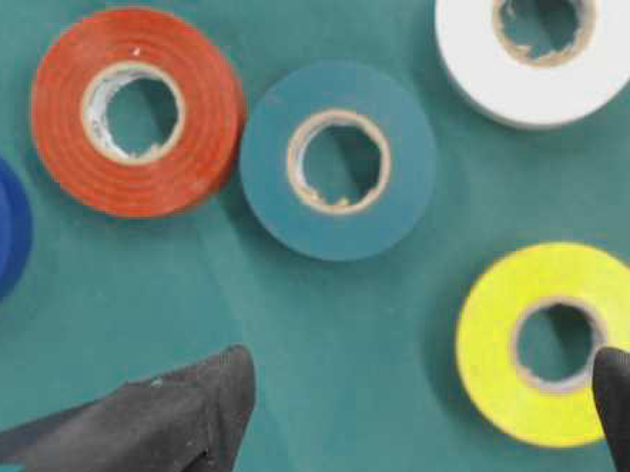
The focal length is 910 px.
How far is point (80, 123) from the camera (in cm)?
32.4
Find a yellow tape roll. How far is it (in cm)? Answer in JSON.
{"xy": [546, 414], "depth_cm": 33.2}
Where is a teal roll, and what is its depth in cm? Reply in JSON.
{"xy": [328, 93], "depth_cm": 32.4}
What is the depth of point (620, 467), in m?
0.15
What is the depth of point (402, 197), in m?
0.33
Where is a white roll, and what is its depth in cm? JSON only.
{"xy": [549, 91], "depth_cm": 32.2}
